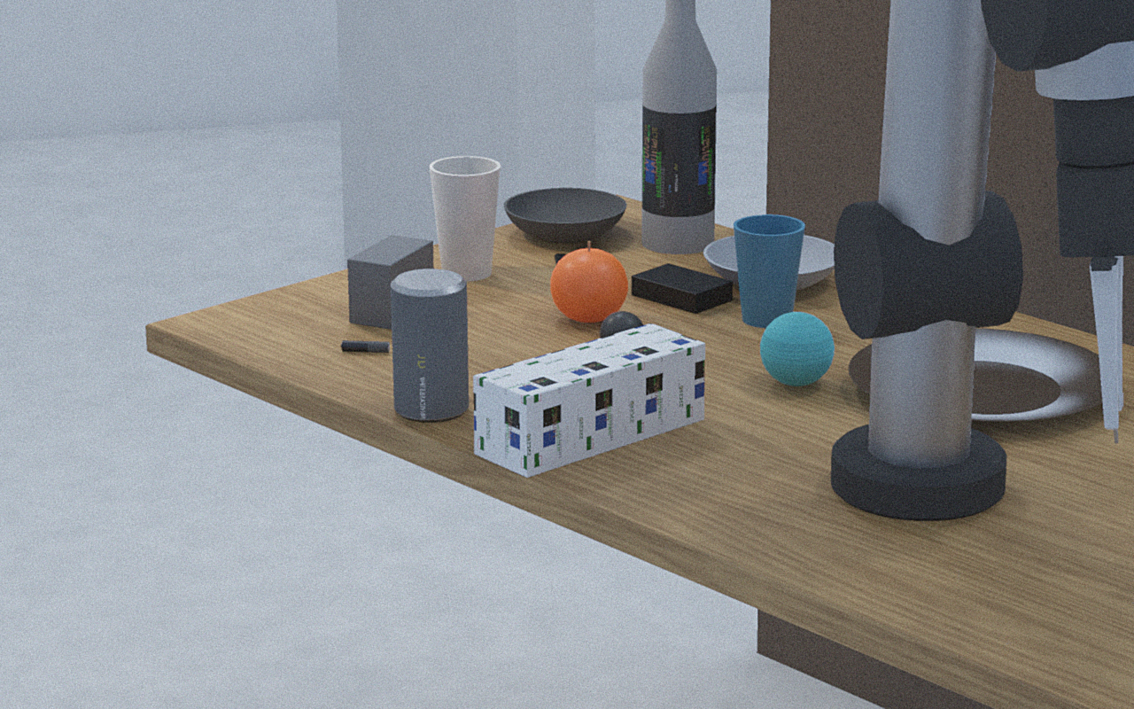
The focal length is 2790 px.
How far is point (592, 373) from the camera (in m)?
2.34
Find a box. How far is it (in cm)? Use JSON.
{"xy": [681, 288], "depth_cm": 270.5}
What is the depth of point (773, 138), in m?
3.24
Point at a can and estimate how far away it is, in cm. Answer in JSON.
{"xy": [430, 345], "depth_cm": 239.9}
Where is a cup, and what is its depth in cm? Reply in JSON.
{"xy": [767, 266], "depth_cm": 263.0}
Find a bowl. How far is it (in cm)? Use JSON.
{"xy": [565, 213], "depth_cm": 297.9}
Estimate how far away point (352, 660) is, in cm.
345.9
